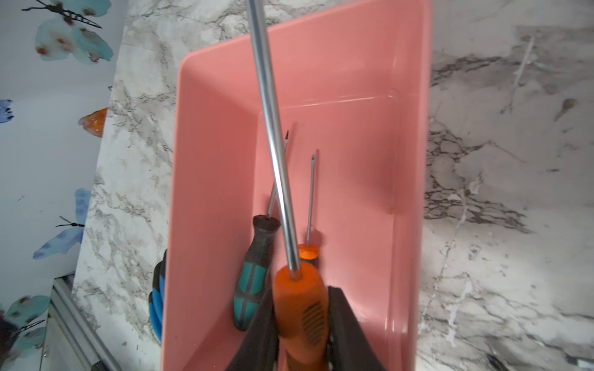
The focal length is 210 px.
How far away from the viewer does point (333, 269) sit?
17.4 centimetres

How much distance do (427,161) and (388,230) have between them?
0.055 metres

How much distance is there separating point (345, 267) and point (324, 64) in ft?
0.467

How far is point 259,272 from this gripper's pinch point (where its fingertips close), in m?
0.093

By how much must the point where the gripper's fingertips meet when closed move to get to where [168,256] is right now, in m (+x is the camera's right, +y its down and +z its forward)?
(-0.087, -0.006, 0.043)

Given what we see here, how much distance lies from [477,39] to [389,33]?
0.083m

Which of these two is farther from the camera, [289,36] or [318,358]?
[289,36]

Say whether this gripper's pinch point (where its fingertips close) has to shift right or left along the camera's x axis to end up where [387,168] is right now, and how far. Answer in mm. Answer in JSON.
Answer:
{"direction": "right", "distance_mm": 68}

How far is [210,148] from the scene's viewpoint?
0.162 m

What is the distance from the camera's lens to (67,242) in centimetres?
41.3

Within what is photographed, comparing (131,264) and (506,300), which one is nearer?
(506,300)

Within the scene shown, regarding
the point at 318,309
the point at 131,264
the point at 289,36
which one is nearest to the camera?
the point at 318,309

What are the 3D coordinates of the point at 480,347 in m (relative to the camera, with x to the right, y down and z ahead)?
(0.121, 0.101, 0.138)

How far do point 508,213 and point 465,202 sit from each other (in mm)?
23

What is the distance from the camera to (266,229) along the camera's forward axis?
0.176 meters

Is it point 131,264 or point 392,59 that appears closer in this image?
point 392,59

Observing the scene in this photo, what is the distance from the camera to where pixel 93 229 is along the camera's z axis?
355 millimetres

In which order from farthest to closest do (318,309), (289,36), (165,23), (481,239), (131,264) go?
1. (131,264)
2. (165,23)
3. (481,239)
4. (289,36)
5. (318,309)

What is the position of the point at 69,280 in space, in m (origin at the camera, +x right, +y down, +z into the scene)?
(-0.461, 0.180, 0.418)

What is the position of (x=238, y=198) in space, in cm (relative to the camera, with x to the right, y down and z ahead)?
(-5.4, 1.1, 18.9)

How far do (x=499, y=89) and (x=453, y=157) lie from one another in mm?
48

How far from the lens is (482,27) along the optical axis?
0.141 m

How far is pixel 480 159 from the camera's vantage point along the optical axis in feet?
0.459

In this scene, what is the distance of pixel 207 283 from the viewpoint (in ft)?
0.538

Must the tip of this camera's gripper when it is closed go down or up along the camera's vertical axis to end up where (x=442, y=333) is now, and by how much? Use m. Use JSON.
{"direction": "down", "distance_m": 0.047}

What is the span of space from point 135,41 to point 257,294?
15.07 inches

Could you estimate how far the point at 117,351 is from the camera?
0.315m
